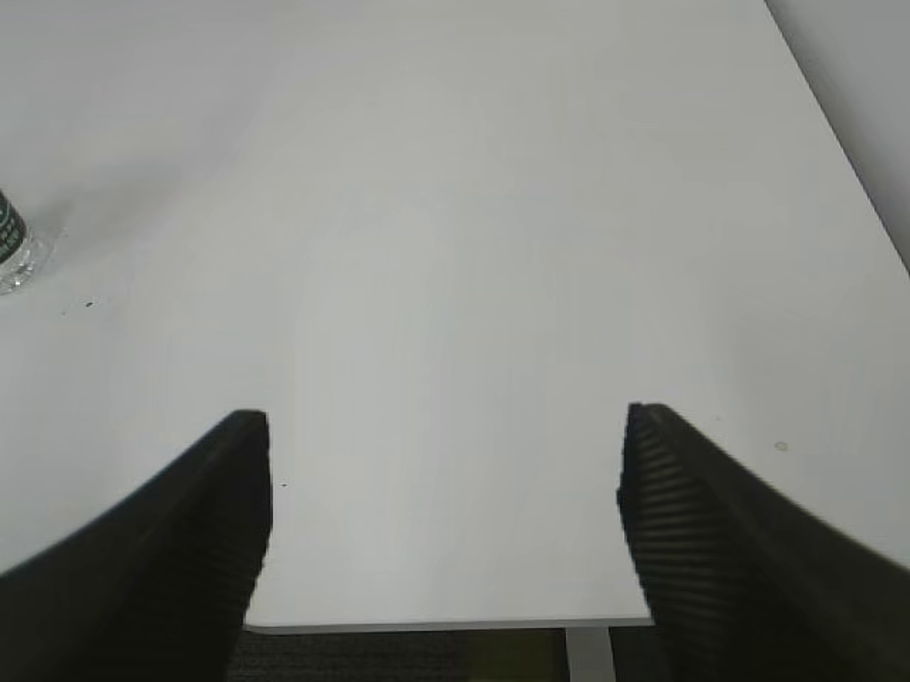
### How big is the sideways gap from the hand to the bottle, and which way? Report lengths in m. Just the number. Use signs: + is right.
-0.255

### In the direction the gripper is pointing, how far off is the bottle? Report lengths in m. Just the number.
0.314

